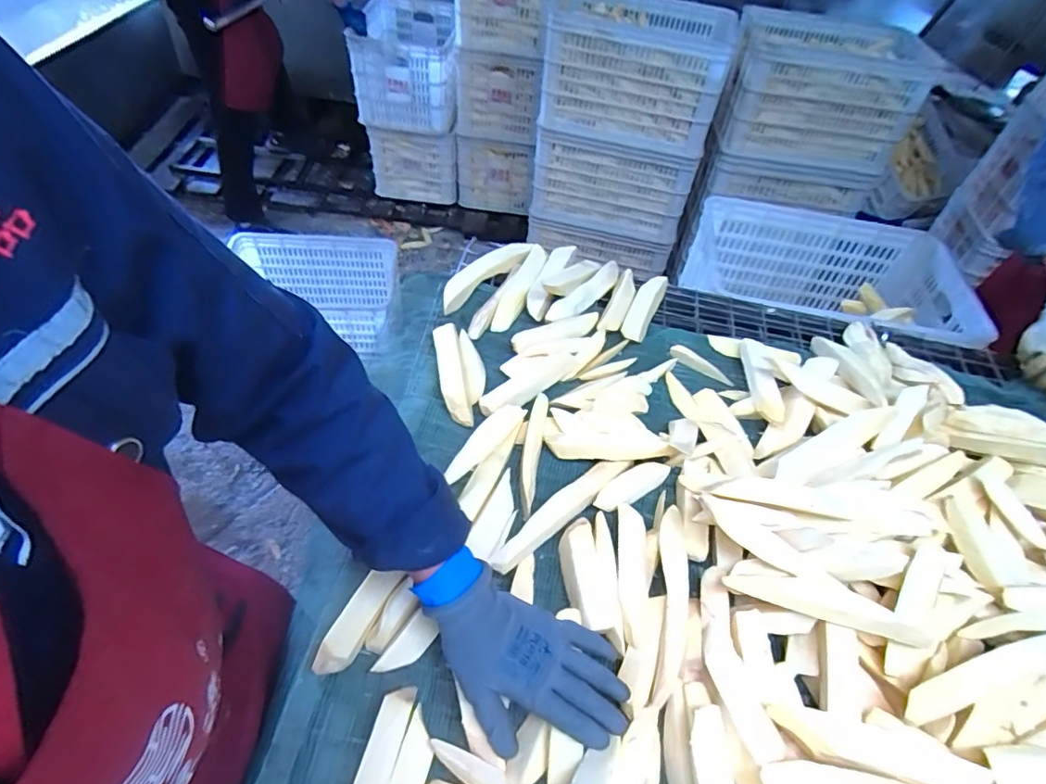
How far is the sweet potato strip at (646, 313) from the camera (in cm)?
83.0
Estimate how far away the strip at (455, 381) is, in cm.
69.0
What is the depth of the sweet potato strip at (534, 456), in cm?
64.1
